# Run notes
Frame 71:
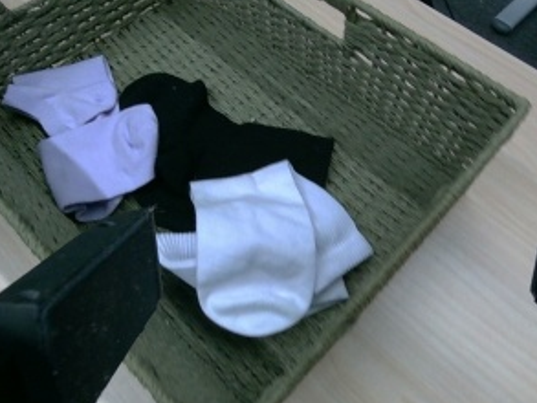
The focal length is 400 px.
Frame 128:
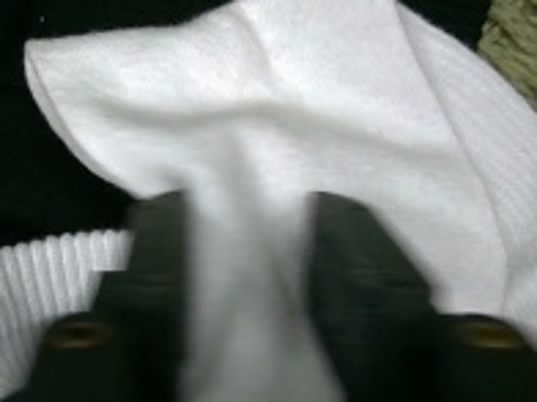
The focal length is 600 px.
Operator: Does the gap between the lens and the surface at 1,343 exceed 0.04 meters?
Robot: yep
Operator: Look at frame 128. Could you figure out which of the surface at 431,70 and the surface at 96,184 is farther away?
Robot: the surface at 96,184
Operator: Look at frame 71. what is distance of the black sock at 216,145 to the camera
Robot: 0.357 meters
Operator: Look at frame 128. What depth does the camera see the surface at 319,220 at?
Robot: 0.096 meters
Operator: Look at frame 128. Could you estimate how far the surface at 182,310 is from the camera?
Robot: 0.078 meters
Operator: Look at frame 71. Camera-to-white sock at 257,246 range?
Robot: 0.277 meters
